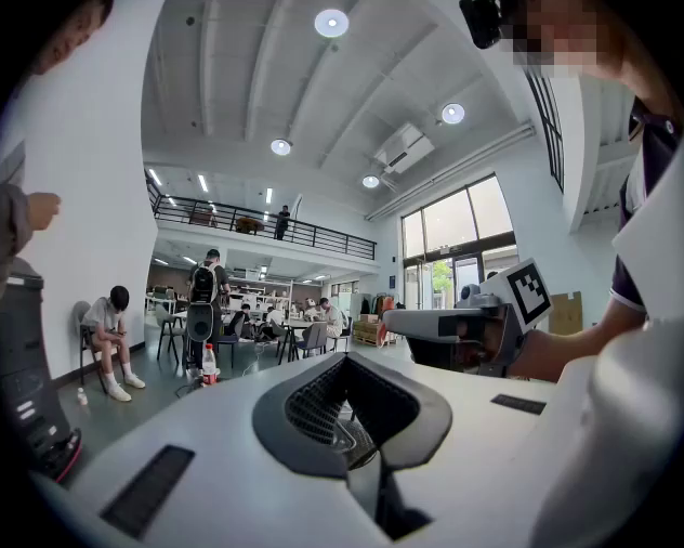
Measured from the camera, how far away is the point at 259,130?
11.747 feet

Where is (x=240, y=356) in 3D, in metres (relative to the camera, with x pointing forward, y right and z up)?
(2.330, -1.700, -1.395)

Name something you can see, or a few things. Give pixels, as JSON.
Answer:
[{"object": "white ribbed ceiling", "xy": [265, 62]}]

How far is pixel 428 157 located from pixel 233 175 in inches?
229.80

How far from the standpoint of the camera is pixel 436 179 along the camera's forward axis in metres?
3.74

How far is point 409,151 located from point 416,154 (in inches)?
8.57

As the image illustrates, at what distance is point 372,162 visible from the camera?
15.200 ft

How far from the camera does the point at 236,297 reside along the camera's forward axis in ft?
12.95

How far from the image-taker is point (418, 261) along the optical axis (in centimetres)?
436.3

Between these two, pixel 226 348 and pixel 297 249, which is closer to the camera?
pixel 226 348

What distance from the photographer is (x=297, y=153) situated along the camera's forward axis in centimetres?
442.0

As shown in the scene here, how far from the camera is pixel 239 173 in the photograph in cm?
409.5

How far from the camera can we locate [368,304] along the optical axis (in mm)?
5968

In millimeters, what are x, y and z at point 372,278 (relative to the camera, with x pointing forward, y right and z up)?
(6128, 1168, -185)

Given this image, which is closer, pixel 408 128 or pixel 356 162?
pixel 408 128

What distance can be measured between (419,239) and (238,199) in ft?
23.77

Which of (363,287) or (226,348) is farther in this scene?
(363,287)

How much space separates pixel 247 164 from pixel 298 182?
174.2 cm
